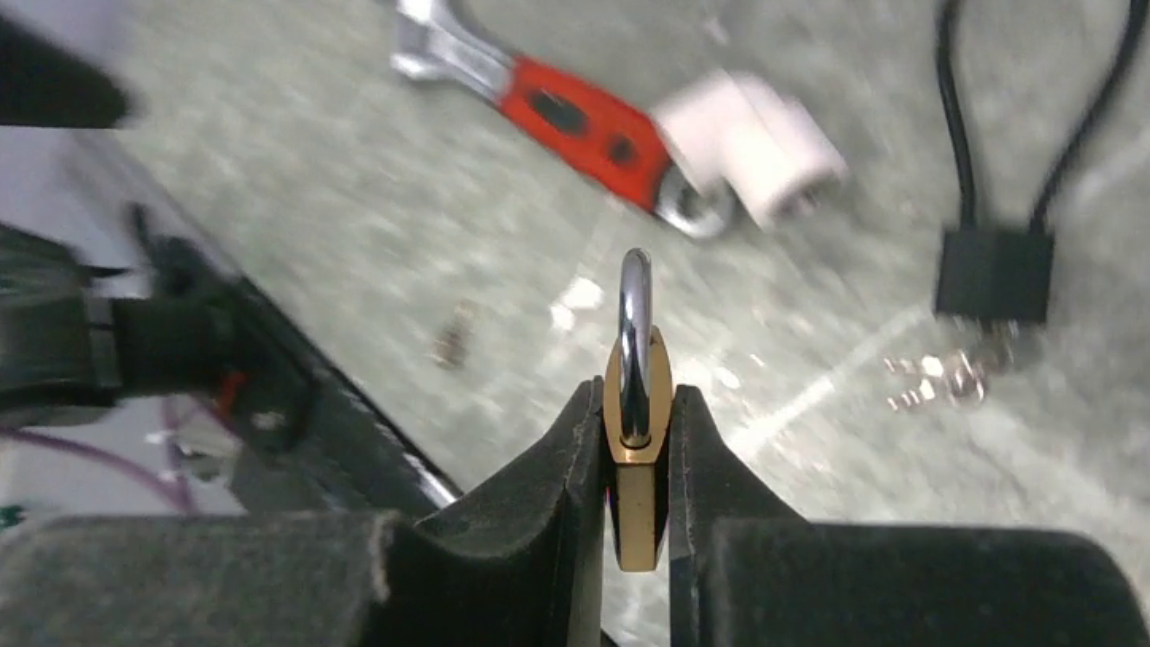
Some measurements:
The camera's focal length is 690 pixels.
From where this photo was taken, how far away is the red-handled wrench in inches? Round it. ~12 inches
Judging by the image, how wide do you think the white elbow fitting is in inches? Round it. ~2 inches
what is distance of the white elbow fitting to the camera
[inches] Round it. ~9 inches
